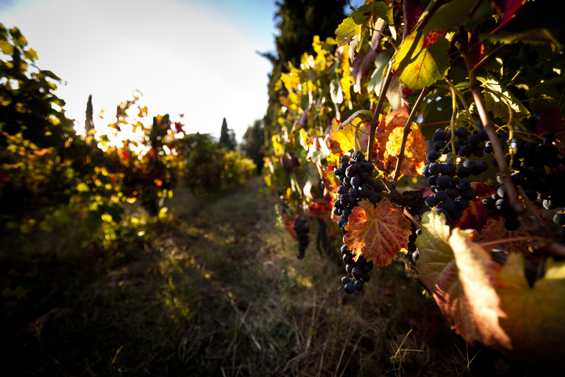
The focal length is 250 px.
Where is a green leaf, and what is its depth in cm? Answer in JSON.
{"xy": [421, 61], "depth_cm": 32.1}
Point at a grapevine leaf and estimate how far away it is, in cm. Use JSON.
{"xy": [461, 281], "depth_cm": 23.7}
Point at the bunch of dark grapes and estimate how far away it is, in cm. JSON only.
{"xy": [346, 205], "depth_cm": 38.3}
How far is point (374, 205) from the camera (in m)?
0.367
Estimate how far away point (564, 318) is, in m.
0.185
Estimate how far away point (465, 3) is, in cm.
26.8
